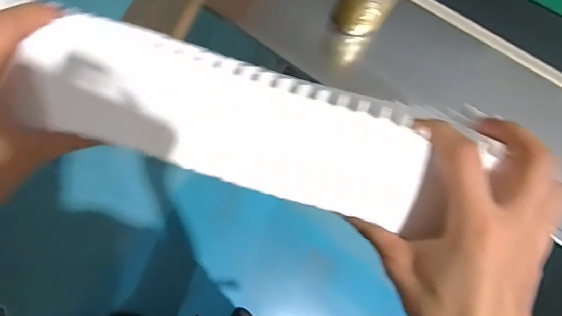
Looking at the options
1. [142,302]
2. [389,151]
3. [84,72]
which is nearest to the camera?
[84,72]

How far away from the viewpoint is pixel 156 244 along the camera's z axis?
1.307m

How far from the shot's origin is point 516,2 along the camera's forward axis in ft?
3.528

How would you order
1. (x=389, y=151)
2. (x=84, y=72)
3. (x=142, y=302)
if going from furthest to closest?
(x=142, y=302), (x=389, y=151), (x=84, y=72)

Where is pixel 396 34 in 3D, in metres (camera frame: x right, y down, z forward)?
(0.402, -0.440, 1.444)

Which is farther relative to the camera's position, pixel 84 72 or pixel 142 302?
pixel 142 302

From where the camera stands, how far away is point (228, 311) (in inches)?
50.05

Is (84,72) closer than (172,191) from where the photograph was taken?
Yes

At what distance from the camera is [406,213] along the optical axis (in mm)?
277

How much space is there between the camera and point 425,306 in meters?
0.247

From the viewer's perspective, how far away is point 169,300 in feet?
4.184

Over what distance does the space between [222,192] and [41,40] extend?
1.084m

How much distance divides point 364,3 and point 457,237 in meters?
0.483

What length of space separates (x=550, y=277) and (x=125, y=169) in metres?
1.553

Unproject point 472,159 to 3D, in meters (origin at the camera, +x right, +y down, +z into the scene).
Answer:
(0.108, 0.000, 0.246)

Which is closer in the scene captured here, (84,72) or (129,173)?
(84,72)

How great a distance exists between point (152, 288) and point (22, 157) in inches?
45.94

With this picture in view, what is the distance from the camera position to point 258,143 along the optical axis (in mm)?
267

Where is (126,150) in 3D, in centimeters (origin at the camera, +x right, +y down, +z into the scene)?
(-50.6, -2.3, 125.0)

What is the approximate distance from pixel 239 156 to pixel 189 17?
11.76 inches

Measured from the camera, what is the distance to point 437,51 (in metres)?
1.440

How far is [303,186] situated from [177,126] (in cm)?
9.2

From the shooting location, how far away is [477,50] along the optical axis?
1390 mm
